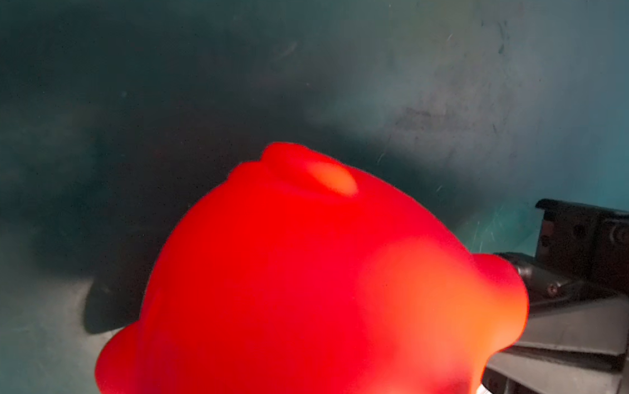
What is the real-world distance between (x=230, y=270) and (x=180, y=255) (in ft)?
0.05

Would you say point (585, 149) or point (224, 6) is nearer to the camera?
point (224, 6)

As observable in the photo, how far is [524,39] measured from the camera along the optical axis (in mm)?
213

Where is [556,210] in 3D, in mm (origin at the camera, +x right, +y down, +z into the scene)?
(125, 7, 193)

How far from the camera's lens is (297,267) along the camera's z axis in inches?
3.49

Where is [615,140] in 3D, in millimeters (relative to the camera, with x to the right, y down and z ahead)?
(260, -46, 321)

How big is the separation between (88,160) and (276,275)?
7.8 cm

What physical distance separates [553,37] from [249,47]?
7.76 inches

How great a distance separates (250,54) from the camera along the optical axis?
0.447 ft

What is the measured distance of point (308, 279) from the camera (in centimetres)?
8.8

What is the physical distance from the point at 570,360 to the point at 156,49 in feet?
0.63

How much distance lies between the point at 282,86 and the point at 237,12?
0.03 meters

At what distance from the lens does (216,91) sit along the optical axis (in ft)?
0.44

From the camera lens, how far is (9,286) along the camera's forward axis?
123mm

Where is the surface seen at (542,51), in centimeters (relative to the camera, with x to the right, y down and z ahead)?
(14.0, -8.3, 22.6)

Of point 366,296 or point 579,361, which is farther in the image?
point 579,361

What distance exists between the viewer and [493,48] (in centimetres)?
20.2

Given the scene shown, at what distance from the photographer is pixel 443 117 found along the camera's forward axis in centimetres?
20.1

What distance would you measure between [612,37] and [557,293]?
20.7 centimetres

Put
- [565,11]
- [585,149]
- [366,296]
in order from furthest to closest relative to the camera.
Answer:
[585,149] → [565,11] → [366,296]

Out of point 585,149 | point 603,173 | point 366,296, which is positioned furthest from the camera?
point 603,173

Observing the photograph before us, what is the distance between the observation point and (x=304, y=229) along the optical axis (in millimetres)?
91

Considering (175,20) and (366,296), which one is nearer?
(366,296)
